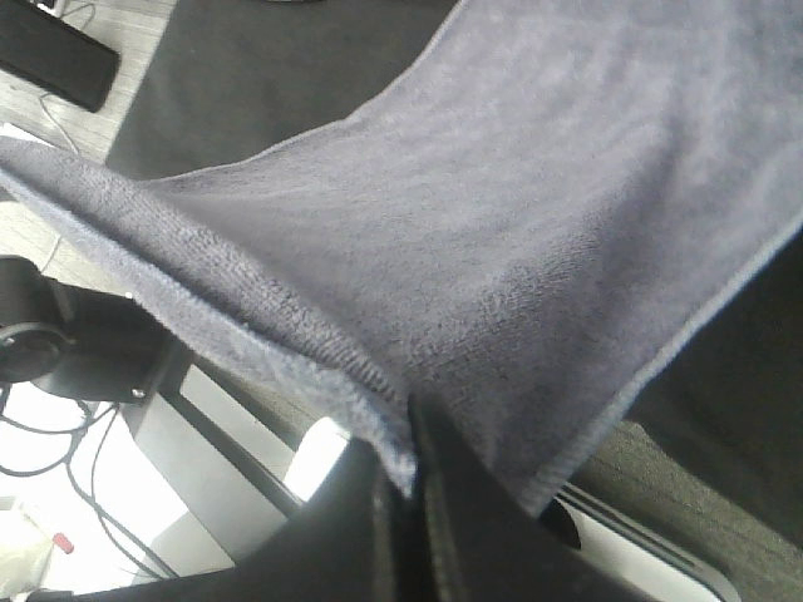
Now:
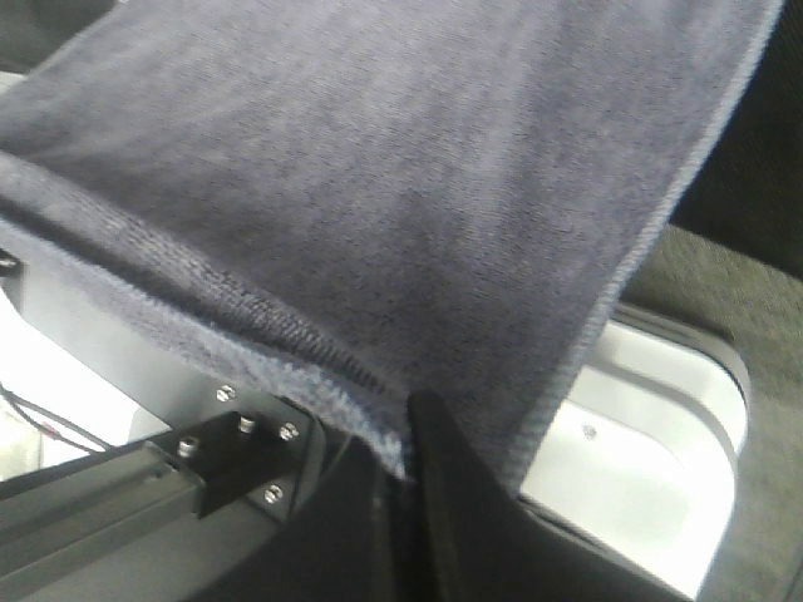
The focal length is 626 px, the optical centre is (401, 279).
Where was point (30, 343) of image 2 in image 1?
[134, 464]
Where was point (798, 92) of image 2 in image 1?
[802, 411]
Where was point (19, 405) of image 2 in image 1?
[105, 520]
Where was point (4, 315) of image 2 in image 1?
[116, 435]
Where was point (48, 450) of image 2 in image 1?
[119, 566]
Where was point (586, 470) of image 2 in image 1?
out of view
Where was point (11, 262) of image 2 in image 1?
[142, 393]
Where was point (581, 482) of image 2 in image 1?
out of view
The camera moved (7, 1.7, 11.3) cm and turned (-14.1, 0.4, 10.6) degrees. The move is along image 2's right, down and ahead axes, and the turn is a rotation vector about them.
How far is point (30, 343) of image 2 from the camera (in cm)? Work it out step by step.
In image 1: (134, 464)
Lens distortion: small
Without the rotation = (134, 464) rotated by (14.1, -0.4, -10.6) degrees = (165, 350)
Shift in x = 165 - 30 = 135 px
Pixels from centre = 165 - 401 = -236 px
Depth = (focal length * move right - pixels from centre * move ahead) / shift = (626 * 7 - (-236) * 11.3) / 135 = (4382 - (-2666.8)) / 135 = 7048.8 / 135 = 52.2 cm
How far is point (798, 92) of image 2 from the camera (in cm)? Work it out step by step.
In image 1: (802, 411)
Lens distortion: small
Without the rotation = (802, 411) rotated by (14.1, -0.4, -10.6) degrees = (796, 181)
Shift in y = 181 - 92 = 89 px
Pixels from centre = 181 - 279 = -98 px
Depth = (focal length * move down - pixels from centre * move ahead) / shift = (626 * 1.7 - (-98) * 11.3) / 89 = (1064.2 - (-1107.4)) / 89 = 2171.6 / 89 = 24.4 cm
